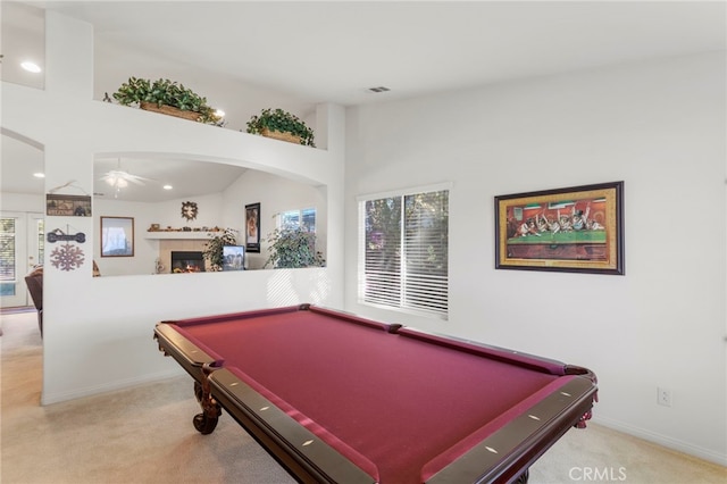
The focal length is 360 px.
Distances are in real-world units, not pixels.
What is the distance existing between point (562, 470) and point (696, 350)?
123 centimetres

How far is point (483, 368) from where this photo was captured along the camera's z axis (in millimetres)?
1813

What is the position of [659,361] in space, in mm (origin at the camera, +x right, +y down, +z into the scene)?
(2089, 846, 2520)

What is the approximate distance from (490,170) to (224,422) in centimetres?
316

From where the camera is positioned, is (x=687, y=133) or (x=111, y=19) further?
(x=111, y=19)

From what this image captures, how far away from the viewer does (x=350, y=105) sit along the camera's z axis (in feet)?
15.9

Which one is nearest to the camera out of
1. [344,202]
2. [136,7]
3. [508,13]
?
[508,13]

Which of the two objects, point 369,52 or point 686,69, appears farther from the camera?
point 369,52

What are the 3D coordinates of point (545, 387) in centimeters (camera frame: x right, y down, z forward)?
(76, 61, 149)

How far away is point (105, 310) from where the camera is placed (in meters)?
3.23

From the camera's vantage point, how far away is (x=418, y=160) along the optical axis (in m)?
4.10

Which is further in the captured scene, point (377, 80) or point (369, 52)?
point (377, 80)

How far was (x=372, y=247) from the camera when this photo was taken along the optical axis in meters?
4.75

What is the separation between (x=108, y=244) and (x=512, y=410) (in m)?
9.45

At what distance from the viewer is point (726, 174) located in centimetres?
228

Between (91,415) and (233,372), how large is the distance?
81.1 inches

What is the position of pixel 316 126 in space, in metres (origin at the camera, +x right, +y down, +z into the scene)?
(-0.66, -1.63, 5.04)

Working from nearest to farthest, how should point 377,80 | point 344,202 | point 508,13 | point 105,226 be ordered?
point 508,13
point 377,80
point 344,202
point 105,226

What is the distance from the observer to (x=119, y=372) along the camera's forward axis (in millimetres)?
3355

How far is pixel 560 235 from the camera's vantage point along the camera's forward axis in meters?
2.94

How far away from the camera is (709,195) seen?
2326 mm

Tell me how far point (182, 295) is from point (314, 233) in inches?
88.8

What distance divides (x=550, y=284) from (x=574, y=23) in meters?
1.92
